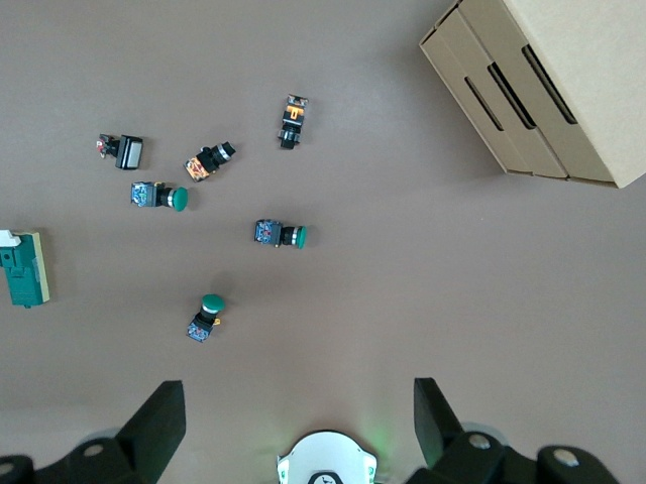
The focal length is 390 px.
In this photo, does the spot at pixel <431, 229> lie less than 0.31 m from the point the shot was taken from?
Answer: no
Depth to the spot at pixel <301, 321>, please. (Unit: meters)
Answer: approximately 0.682 m
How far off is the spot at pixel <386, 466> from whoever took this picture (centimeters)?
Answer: approximately 75.3 cm
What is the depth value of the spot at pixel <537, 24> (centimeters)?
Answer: approximately 34.1 cm
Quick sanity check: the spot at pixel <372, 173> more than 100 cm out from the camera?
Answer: no
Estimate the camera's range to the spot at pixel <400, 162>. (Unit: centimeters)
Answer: approximately 61.8 cm
